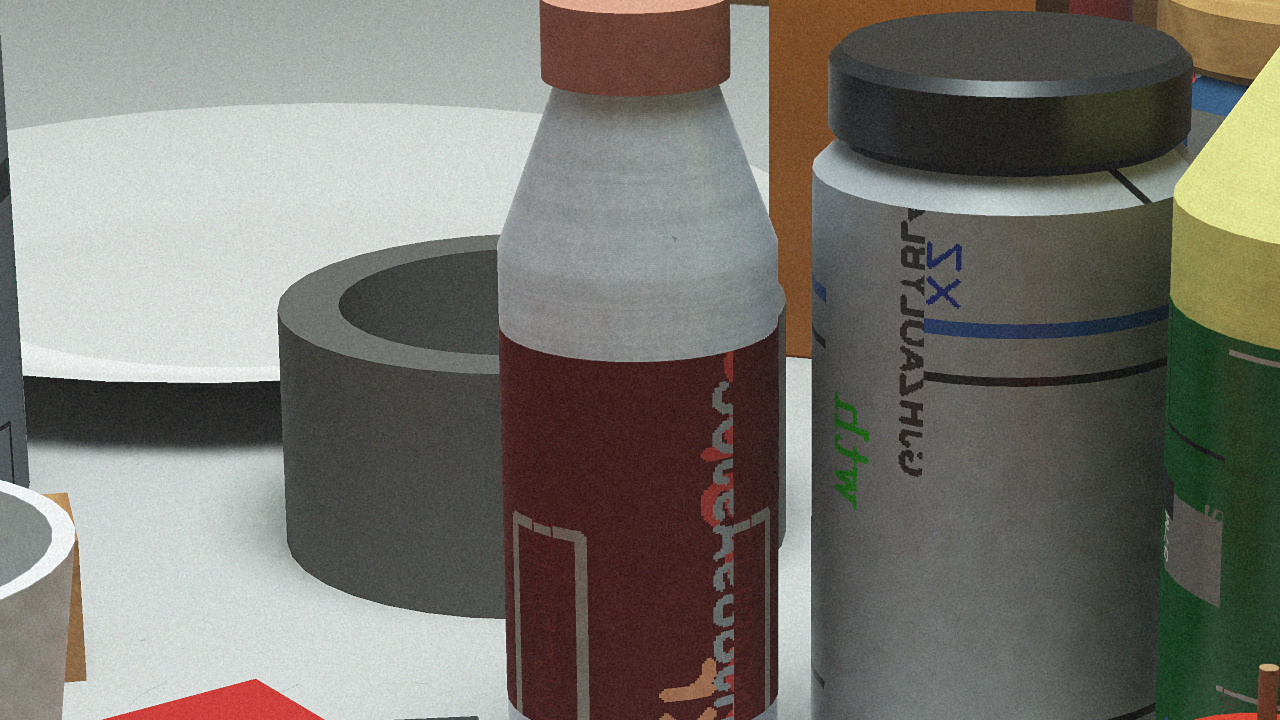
> The bottle at pixel (639, 381) to the jar at pixel (992, 366), how far, in centimeters?
5.5 centimeters
> Please verify whether the lens is less than 24 centimeters from the jar at pixel (992, 366).
No
> Check whether the distance from the camera to the bottle at pixel (639, 381) is below 70 centimeters.
Yes
> Between point (885, 652) and point (345, 212), what's closest to the camera?
Point (885, 652)
> I want to know how far point (1148, 61) is from the camera. Use centimeters.
55.9 centimeters
